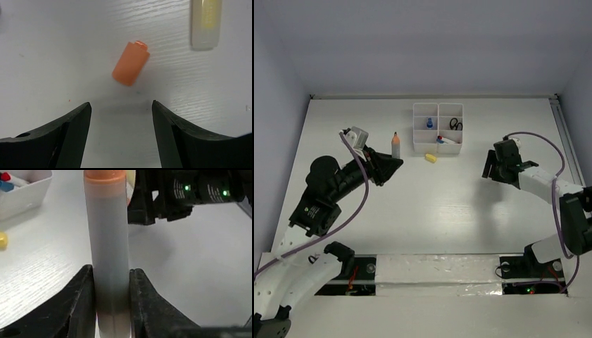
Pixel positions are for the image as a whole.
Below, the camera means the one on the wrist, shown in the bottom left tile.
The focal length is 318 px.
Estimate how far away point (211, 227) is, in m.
0.70
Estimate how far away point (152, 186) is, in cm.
48.7
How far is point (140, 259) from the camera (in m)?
0.56
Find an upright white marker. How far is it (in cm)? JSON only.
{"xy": [106, 201], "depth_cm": 10.0}
